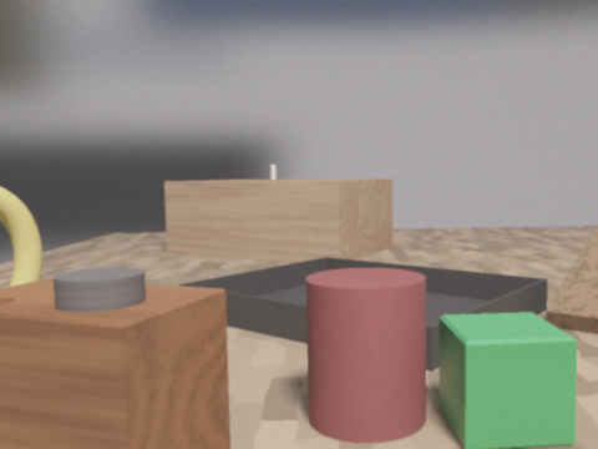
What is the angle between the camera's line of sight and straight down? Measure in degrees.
85
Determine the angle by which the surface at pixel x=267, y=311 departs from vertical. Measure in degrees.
0
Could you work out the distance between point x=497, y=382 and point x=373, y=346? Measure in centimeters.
4
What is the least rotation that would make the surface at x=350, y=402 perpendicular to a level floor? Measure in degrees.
0
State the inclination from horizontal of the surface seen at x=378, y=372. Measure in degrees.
90
